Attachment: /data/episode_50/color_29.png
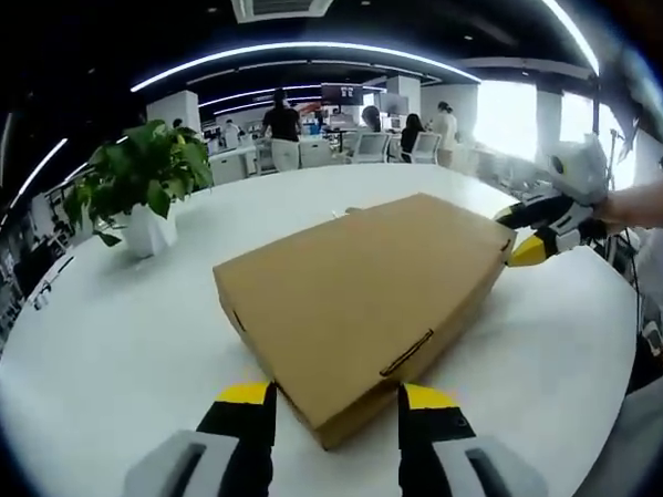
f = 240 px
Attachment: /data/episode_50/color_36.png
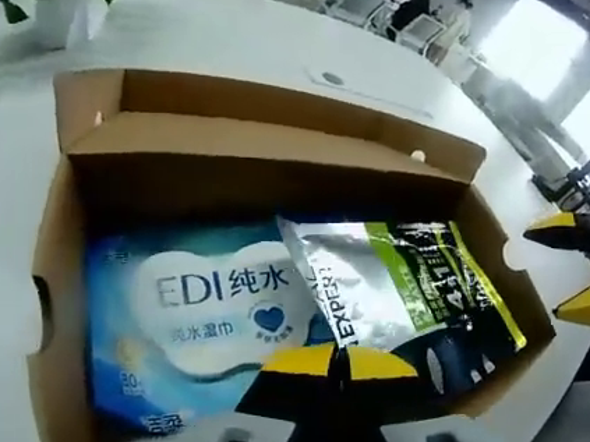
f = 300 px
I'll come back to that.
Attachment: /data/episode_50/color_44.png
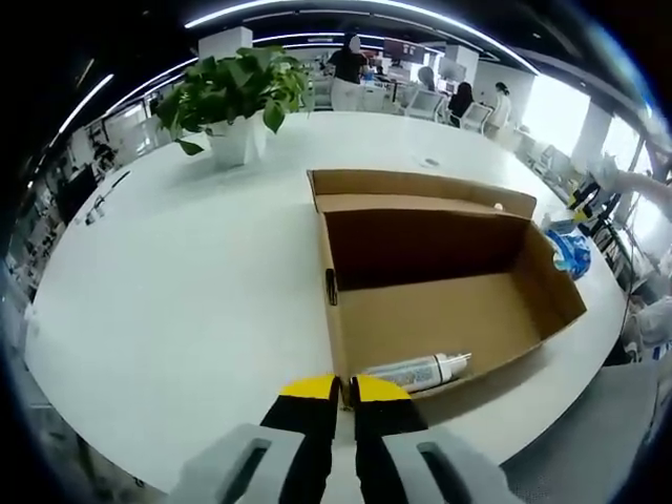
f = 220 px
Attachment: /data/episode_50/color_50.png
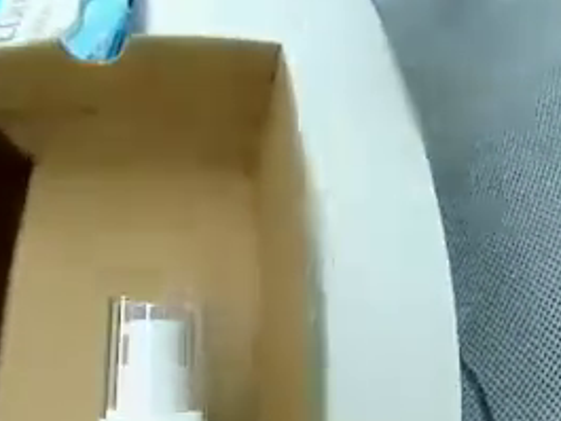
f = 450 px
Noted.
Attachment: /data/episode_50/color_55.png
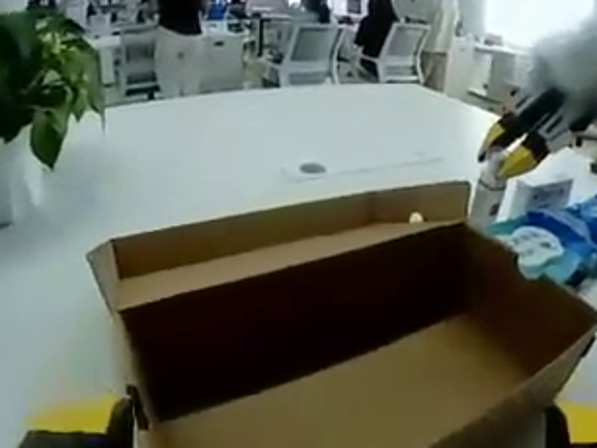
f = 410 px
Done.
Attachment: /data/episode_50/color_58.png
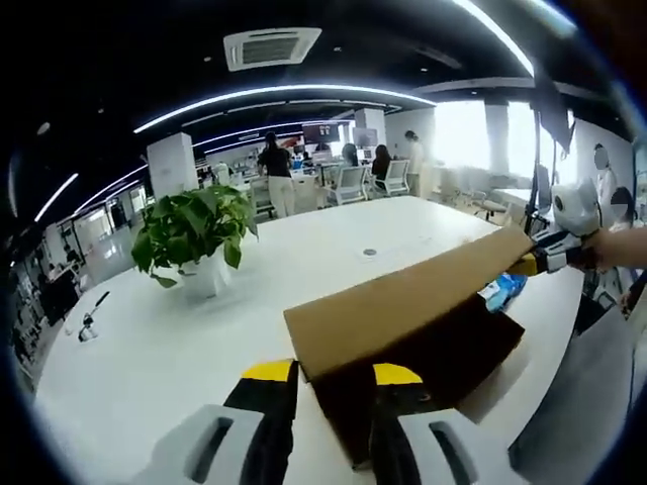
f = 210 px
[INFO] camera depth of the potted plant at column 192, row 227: 13.9 inches
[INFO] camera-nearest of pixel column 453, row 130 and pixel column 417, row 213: pixel column 417, row 213
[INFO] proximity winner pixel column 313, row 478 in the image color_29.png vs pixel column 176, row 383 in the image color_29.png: pixel column 313, row 478 in the image color_29.png
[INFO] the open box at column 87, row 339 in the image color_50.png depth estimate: 7.4 inches
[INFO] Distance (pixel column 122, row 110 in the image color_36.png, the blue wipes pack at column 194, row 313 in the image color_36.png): 8.0 inches
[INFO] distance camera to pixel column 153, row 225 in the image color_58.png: 13.9 inches
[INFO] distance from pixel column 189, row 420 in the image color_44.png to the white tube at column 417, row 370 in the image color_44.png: 9.0 inches
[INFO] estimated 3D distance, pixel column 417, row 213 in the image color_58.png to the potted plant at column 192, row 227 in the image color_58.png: 36.7 inches
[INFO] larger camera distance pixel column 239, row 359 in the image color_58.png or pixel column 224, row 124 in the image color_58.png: pixel column 224, row 124 in the image color_58.png
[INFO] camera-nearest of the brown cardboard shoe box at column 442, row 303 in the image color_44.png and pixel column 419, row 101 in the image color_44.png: the brown cardboard shoe box at column 442, row 303 in the image color_44.png
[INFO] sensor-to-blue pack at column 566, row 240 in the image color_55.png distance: 16.1 inches
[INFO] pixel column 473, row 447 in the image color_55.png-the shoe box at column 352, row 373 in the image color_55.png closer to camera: pixel column 473, row 447 in the image color_55.png
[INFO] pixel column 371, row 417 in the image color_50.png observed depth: 8.1 inches
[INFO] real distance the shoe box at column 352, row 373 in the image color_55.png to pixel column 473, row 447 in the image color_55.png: 4.7 inches
